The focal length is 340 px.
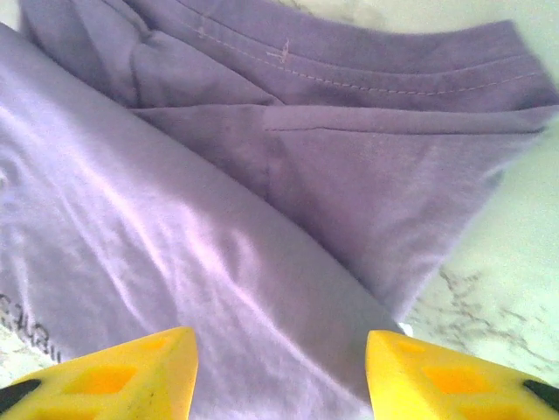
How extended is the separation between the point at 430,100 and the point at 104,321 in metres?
0.177

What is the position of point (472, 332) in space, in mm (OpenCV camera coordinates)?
(77, 47, 135)

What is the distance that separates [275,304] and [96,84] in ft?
0.412

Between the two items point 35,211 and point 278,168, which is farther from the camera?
point 35,211

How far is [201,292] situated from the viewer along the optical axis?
0.143 meters

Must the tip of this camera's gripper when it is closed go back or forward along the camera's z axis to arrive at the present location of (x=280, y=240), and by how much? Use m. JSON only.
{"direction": "forward", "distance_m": 0.022}

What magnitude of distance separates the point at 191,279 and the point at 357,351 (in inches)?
2.86

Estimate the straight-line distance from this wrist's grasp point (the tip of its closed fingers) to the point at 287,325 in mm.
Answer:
14

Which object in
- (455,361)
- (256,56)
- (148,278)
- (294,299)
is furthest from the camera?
(148,278)

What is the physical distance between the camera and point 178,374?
8.0 centimetres

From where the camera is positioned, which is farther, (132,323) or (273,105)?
(132,323)

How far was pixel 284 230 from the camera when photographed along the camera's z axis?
11.8 cm

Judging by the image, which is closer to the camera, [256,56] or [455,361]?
[455,361]

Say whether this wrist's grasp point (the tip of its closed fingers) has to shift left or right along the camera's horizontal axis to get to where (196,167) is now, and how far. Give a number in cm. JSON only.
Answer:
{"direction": "left", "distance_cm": 3.0}

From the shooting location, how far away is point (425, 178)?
112 millimetres

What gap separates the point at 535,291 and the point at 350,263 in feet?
0.217

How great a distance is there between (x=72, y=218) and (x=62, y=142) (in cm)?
4.5

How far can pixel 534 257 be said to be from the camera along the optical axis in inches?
4.67

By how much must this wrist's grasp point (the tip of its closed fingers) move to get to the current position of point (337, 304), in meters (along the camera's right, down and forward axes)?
(0.018, -0.007, 0.016)

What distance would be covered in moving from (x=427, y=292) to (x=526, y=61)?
0.086 metres

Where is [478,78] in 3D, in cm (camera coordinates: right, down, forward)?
(6.3, -4.3, 10.8)

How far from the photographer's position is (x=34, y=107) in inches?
5.41

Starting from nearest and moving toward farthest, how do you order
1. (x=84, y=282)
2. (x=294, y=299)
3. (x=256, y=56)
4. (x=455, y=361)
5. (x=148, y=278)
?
(x=455, y=361)
(x=294, y=299)
(x=256, y=56)
(x=148, y=278)
(x=84, y=282)

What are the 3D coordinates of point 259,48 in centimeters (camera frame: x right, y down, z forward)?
(-0.7, -6.2, 13.0)

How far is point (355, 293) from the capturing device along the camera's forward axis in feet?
0.375

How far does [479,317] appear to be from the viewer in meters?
0.132

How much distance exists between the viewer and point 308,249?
0.386 feet
